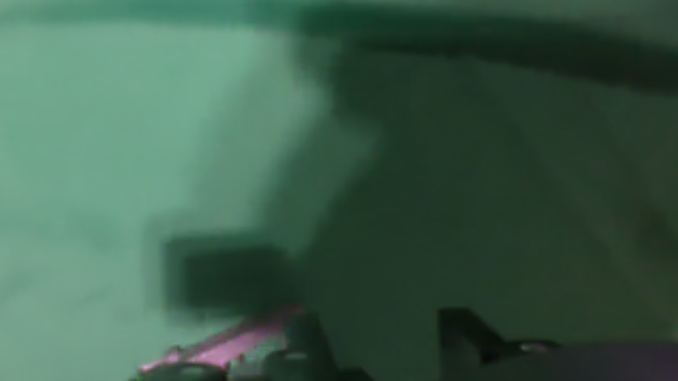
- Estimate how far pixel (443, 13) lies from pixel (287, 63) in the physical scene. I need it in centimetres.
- 5.1 cm
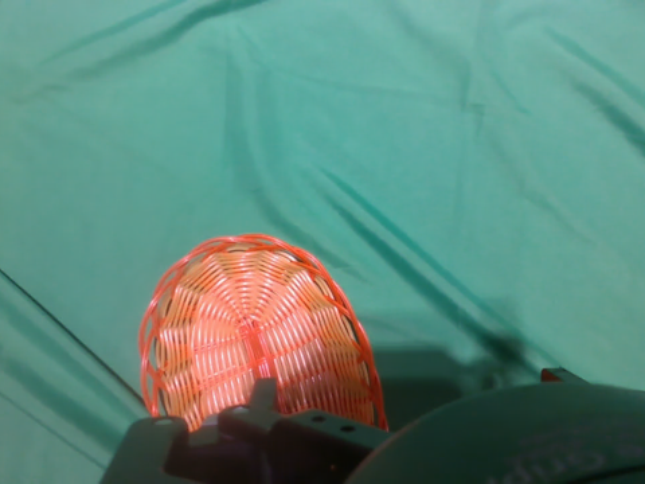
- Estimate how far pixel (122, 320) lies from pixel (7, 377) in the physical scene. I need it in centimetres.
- 9.0 cm
